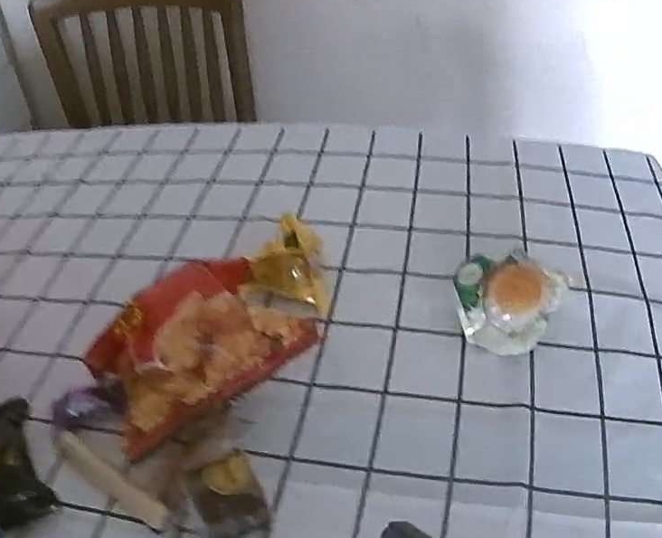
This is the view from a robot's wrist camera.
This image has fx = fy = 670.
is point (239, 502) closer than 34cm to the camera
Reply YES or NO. YES
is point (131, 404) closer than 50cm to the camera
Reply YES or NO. YES
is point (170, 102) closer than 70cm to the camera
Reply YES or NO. NO
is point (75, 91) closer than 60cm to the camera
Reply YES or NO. NO
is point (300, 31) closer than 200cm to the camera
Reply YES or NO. YES
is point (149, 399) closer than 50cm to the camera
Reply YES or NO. YES
